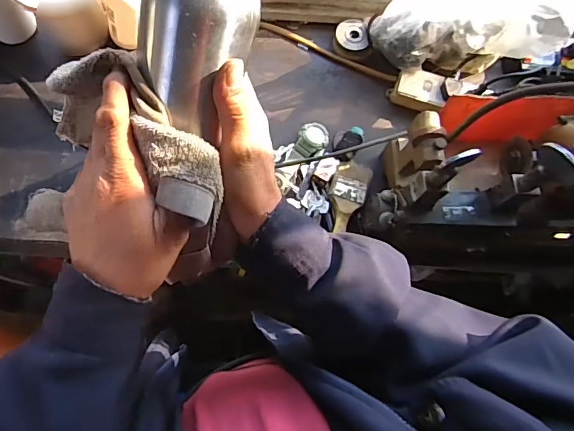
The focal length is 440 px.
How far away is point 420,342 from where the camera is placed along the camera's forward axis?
341mm

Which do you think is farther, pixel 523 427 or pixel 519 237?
pixel 519 237

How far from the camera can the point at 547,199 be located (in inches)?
22.04

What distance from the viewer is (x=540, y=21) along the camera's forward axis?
1.830 feet

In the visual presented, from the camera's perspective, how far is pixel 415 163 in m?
0.548

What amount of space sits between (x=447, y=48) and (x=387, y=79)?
0.287 ft

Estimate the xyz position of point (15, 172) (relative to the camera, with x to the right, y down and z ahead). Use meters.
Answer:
(-0.380, -0.060, 0.564)

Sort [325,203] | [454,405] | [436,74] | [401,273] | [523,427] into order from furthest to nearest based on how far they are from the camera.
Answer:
[436,74] > [325,203] > [401,273] > [454,405] > [523,427]

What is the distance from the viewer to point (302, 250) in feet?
1.075

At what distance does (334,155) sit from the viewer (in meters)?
0.631

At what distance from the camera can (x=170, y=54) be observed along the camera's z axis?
281 millimetres

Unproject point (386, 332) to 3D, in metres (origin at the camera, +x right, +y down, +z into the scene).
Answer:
(0.069, 0.084, 0.335)

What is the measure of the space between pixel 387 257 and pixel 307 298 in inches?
2.96

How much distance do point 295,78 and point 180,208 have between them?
0.456 meters

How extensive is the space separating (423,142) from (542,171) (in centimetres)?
11.9

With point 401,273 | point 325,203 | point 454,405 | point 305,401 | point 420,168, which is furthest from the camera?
point 325,203

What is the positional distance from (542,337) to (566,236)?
30.6cm

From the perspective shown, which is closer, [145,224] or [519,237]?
[145,224]

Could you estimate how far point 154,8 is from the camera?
0.268 m

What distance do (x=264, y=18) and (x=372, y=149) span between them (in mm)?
264

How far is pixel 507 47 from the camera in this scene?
60.6cm

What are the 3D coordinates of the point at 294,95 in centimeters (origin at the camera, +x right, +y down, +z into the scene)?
(0.8, -18.2, 65.9)

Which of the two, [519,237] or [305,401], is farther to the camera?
[519,237]
